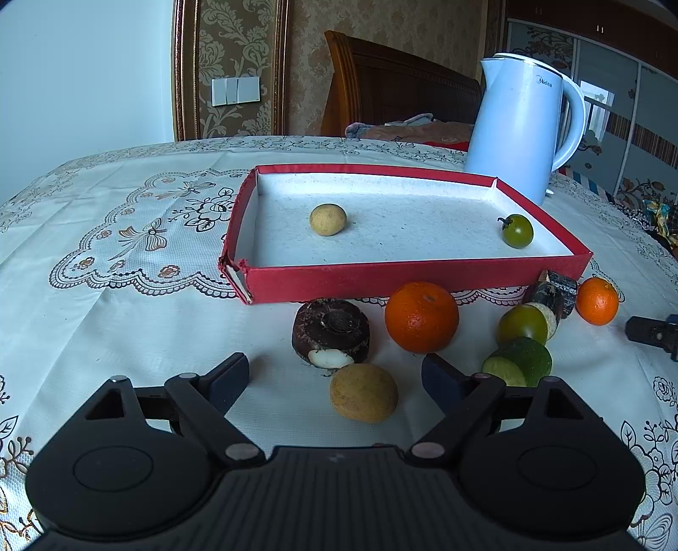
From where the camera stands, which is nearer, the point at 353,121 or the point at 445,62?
the point at 353,121

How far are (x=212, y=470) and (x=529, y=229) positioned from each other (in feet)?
1.06

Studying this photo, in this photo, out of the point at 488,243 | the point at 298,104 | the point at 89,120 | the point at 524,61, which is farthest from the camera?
the point at 298,104

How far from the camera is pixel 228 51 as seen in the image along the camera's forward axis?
0.74 m

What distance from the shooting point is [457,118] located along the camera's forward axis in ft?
6.00

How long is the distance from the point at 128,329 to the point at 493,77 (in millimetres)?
542

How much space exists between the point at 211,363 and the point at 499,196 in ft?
1.28

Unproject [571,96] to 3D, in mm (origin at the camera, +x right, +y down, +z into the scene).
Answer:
(392, -309, 346)

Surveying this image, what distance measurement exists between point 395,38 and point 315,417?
1.78 meters

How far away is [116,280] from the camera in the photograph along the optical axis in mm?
205

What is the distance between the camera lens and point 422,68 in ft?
4.69

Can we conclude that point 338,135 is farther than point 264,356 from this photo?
Yes

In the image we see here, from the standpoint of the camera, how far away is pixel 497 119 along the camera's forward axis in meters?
0.39

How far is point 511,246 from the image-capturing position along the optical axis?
28.5 centimetres

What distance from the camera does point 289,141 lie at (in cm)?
58.0

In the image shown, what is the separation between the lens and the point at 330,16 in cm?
96.0

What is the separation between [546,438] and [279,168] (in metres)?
0.33

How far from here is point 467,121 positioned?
1.97 metres

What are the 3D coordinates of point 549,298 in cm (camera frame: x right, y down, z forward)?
(14.4, 1.1, 17.9)

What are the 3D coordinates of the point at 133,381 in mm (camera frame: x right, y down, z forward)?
(-109, 54, 141)

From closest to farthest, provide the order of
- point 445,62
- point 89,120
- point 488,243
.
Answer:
1. point 488,243
2. point 89,120
3. point 445,62

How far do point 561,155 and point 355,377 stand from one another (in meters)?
0.54

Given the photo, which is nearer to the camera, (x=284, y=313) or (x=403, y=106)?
(x=284, y=313)
